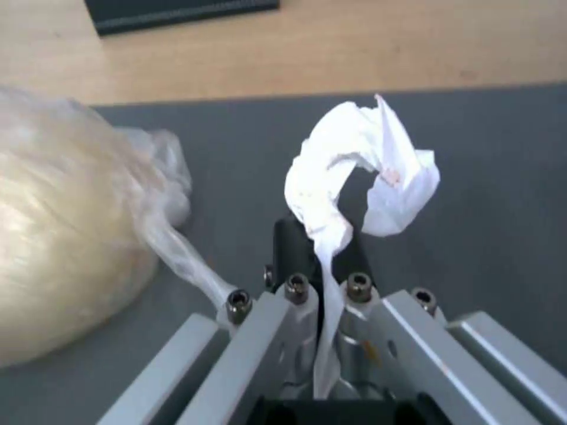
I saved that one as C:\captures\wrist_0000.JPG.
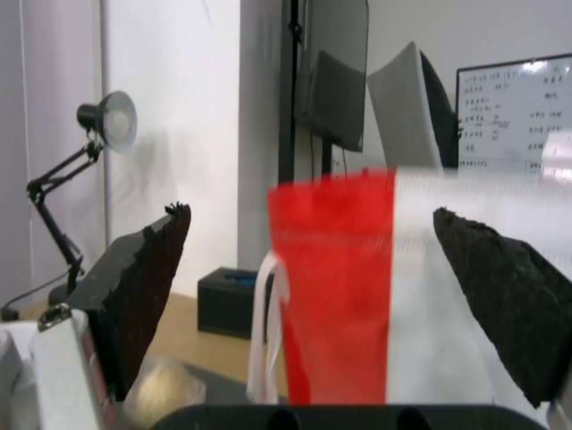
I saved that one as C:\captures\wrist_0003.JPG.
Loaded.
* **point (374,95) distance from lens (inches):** 71.1
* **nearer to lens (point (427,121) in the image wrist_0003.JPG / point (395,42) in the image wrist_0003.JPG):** point (427,121) in the image wrist_0003.JPG
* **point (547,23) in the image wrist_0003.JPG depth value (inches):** 84.4
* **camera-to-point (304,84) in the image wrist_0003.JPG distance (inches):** 29.1
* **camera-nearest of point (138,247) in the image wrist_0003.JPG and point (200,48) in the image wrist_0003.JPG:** point (138,247) in the image wrist_0003.JPG
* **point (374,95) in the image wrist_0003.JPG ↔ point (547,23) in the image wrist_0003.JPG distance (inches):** 59.8
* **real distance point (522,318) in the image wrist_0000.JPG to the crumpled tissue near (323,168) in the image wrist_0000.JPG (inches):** 3.9
